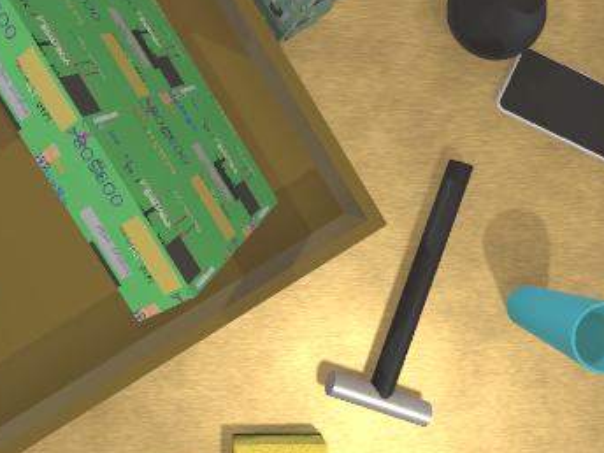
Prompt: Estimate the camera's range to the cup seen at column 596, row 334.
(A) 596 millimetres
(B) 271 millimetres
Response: (A)

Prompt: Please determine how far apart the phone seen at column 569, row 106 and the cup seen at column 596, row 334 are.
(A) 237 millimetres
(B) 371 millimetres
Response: (A)

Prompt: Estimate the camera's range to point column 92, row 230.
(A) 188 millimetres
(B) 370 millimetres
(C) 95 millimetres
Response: (B)

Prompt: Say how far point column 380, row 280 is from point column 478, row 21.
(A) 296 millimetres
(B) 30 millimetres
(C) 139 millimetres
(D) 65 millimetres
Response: (A)

